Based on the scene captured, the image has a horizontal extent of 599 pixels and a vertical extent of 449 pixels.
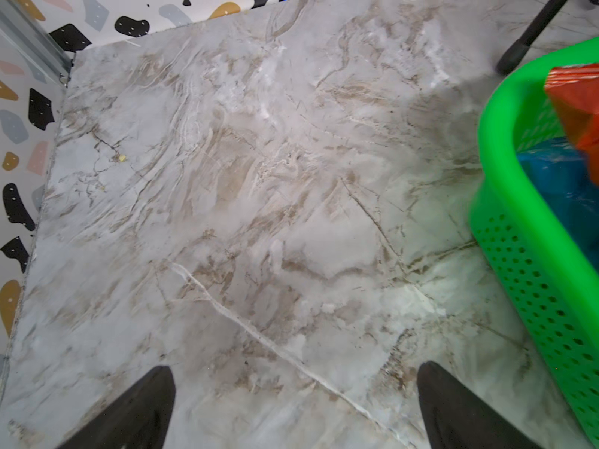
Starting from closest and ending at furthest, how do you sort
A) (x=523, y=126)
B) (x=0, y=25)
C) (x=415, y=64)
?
(x=523, y=126), (x=415, y=64), (x=0, y=25)

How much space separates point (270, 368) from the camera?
0.192 m

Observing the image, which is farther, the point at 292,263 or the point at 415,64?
the point at 415,64

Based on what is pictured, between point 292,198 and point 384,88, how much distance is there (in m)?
0.161

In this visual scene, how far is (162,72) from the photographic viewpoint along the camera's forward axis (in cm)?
32.7

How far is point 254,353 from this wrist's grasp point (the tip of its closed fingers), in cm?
11.7

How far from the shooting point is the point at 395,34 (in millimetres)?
315

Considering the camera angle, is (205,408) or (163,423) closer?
(163,423)

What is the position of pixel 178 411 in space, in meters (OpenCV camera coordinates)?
(-0.092, 0.133, 0.186)

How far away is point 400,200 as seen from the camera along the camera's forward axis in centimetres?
23.4

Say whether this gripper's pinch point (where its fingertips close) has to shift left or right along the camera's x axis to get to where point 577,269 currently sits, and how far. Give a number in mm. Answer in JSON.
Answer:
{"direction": "right", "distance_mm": 127}

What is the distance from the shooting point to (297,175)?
253 millimetres

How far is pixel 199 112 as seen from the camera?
295mm

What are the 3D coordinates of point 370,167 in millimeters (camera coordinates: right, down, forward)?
(70, -52, 249)

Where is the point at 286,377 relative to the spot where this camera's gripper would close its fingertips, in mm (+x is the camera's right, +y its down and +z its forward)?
(-8, 57, 95)

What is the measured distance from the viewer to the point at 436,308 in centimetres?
19.8

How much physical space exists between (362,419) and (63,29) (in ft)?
1.934

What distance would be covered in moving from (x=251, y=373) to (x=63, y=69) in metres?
0.504

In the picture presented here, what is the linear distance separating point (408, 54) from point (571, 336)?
29.4 cm

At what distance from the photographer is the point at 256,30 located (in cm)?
34.1

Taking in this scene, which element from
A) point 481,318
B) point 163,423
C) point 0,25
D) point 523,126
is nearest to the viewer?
point 163,423

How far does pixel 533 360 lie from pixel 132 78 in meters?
0.493

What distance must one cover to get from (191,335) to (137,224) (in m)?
0.120

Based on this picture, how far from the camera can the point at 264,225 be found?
23.6 cm

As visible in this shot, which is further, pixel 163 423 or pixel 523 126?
pixel 523 126

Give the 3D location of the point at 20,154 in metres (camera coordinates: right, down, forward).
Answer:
(-0.340, -0.080, 0.302)

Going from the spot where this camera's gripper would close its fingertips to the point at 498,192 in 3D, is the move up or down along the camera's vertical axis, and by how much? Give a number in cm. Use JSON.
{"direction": "up", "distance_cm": 6.8}
